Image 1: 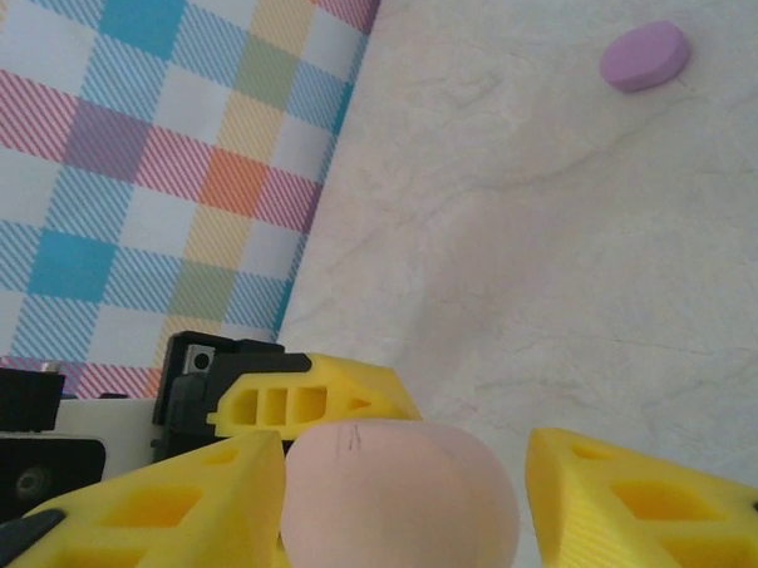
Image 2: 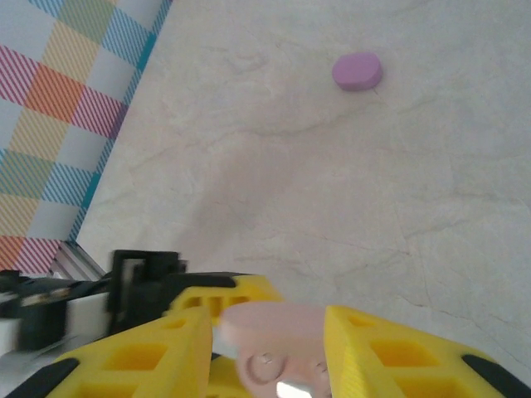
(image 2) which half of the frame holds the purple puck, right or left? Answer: right
